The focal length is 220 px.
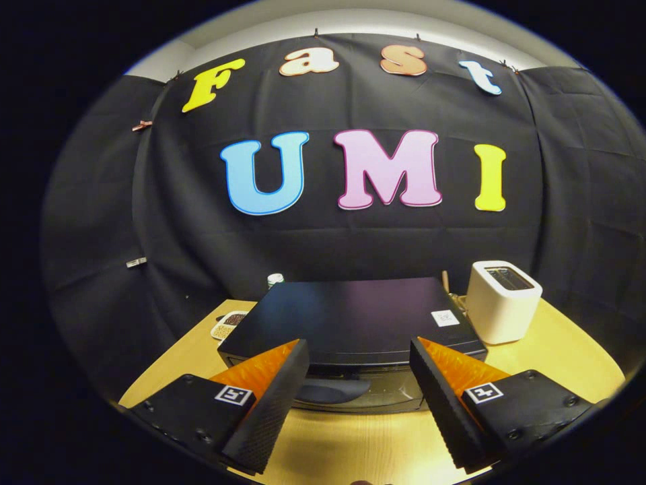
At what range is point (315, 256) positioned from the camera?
0.79m

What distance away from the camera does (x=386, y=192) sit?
71.5cm

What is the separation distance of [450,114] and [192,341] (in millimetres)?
1239

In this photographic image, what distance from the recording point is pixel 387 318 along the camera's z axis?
0.896 feet

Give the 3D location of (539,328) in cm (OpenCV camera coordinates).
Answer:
(53.4, 25.1, 30.7)

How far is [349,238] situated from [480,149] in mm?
659

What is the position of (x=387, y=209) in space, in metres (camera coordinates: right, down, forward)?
(0.217, -0.134, 0.727)

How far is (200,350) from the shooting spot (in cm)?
45.4

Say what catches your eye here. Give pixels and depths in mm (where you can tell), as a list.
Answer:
- flat black toaster oven (350,313): 300 mm
- dark curved door handle (330,389)
- white slot toaster (503,302): 325 mm
- round pale wooden table (558,350)

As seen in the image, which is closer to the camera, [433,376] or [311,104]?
[433,376]

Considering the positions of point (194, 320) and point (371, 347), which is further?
point (194, 320)

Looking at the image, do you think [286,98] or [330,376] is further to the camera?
[286,98]

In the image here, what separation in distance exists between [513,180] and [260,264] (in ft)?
3.64

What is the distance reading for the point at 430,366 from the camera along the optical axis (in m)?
0.09

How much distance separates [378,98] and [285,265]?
0.80 meters

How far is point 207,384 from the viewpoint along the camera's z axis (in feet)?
0.23

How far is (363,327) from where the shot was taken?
0.859 ft

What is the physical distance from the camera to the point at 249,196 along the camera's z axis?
76.6 centimetres
